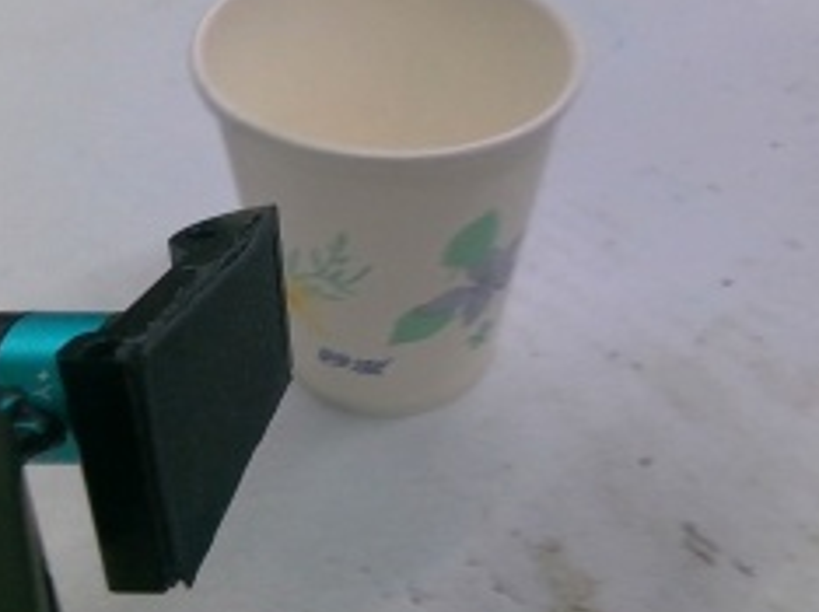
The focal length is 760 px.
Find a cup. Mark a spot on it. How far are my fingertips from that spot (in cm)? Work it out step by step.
Where the fingertips would meet: pixel (562, 294), depth ≈ 11.4 cm
Cup: pixel (386, 71), depth ≈ 17.3 cm
Forward = object depth − fingertip depth = 17.3 − 11.4 = 5.9 cm
Right of the fingertips ≈ -3.5 cm
Down from the fingertips ≈ -4.7 cm
Distance = √(forward² + right² + down²) = √(5.9² + (-3.5)² + (-4.7)²) = 8.3 cm
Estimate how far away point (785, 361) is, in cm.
20.0
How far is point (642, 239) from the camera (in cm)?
23.1
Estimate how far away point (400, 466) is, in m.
0.166
